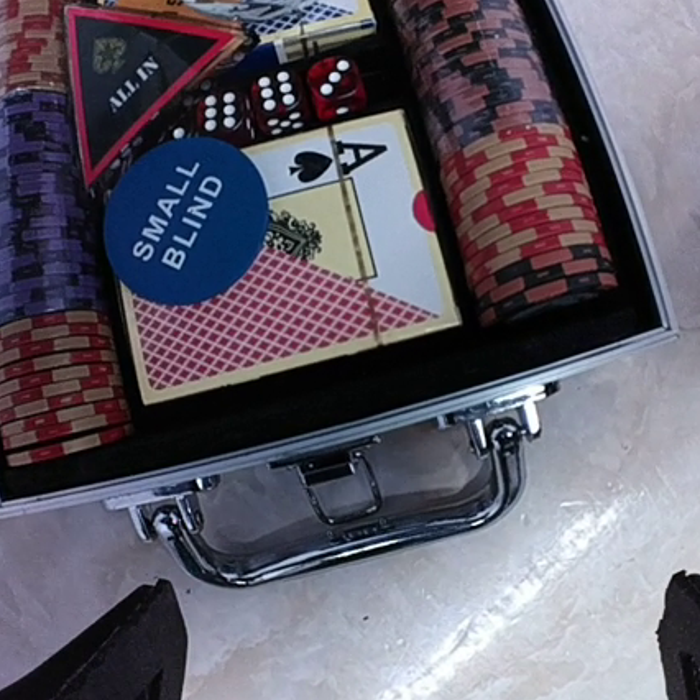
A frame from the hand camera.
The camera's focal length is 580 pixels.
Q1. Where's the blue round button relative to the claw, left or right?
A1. Left

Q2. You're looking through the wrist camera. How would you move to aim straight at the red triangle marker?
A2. Left 80 millimetres / up 95 millimetres

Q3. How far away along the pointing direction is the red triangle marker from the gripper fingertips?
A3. About 99 millimetres

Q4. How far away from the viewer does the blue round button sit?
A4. About 148 millimetres

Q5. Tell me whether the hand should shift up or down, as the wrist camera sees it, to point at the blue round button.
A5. Up

